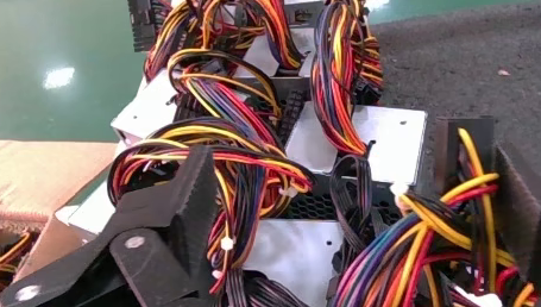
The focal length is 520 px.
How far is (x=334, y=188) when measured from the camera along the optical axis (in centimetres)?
30.2

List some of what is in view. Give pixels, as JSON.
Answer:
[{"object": "power supply", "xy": [296, 256]}]

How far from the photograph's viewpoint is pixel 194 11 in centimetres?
42.2

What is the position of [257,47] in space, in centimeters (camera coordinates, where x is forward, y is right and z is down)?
(42.0, -1.0, -8.6)

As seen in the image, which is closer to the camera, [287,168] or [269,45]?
[287,168]

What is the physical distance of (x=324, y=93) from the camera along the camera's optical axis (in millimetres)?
309

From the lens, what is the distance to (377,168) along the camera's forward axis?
0.321 metres

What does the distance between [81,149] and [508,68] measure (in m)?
0.461

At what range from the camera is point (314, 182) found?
31.4 centimetres

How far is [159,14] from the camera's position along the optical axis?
0.440m

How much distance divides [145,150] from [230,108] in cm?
5.8

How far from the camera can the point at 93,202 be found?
47.7 cm

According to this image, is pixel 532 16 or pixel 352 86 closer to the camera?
pixel 352 86

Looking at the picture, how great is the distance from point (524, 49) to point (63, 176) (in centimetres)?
49.9

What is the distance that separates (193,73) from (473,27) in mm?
389

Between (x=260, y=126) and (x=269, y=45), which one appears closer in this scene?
(x=260, y=126)

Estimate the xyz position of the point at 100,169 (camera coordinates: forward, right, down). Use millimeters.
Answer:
(528, -166, 16)

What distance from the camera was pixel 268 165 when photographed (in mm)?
248
